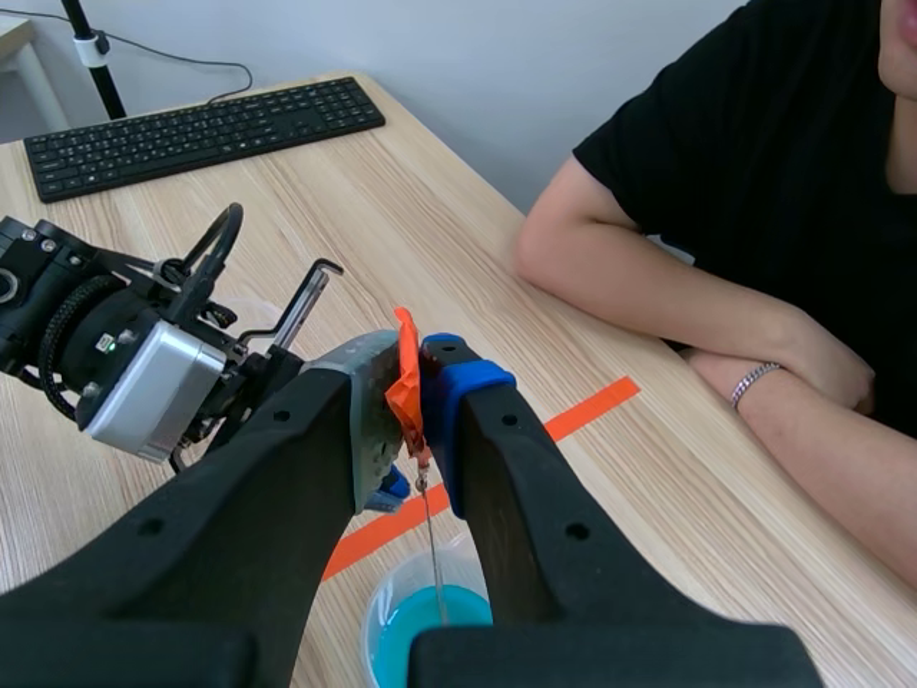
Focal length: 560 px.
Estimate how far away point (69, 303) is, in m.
0.245
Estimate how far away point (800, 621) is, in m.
0.391
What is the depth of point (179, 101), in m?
0.940
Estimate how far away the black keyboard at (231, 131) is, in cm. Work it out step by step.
Physical size: about 41.3 cm
Edge pixels: (32, 171), (373, 103)
Apparent size = sqrt((373 - 32)^2 + (171 - 103)^2) = 348 px
Depth = focal length * physical size / apparent size = 560 * 41.3 / 348 = 66.5 cm
